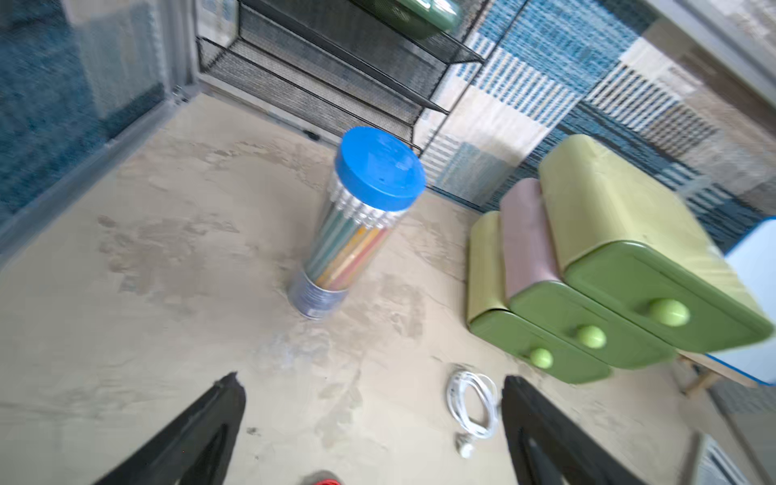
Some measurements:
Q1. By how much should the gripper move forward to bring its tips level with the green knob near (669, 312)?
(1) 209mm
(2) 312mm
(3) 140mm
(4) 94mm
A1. (3) 140mm

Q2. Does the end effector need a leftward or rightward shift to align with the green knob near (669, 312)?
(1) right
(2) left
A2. (1) right

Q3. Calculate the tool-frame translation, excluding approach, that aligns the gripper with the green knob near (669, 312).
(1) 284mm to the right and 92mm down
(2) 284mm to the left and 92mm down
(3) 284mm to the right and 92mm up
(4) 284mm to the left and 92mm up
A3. (1) 284mm to the right and 92mm down

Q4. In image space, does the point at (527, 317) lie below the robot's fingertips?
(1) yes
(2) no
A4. (2) no

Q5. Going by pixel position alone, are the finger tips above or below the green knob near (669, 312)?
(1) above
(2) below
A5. (2) below

